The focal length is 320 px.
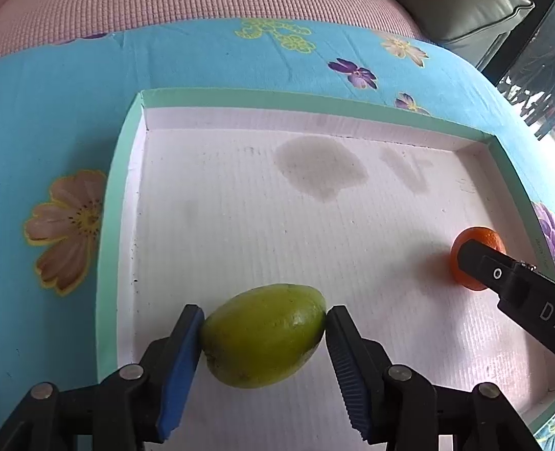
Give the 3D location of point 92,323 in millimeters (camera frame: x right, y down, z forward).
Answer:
(-85, 45, 122)

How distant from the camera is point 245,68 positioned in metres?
0.230

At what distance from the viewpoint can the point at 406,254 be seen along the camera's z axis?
179 mm

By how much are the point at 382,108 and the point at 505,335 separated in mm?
183

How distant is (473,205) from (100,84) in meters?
0.305

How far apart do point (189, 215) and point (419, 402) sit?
0.439 ft

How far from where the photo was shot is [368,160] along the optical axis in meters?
0.208

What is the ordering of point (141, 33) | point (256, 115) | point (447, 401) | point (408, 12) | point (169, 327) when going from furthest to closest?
point (408, 12) → point (141, 33) → point (256, 115) → point (169, 327) → point (447, 401)

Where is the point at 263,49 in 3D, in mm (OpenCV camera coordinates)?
(-10, -158, 250)

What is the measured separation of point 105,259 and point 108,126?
4.30 inches

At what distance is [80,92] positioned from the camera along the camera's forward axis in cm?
18.4

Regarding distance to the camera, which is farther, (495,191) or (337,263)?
(495,191)

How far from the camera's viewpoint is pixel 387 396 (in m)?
0.074

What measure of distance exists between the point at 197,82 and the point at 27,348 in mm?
204

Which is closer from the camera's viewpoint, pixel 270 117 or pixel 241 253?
pixel 241 253

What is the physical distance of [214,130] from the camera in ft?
0.620

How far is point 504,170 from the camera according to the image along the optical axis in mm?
226

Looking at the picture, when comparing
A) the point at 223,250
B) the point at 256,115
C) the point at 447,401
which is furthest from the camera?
the point at 256,115

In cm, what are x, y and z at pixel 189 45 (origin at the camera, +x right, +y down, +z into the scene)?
(-7.4, -15.6, 23.2)

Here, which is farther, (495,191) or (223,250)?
(495,191)

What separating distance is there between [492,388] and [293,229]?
4.88 inches

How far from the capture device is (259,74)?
0.230 m

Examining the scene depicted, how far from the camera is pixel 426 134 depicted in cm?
22.4
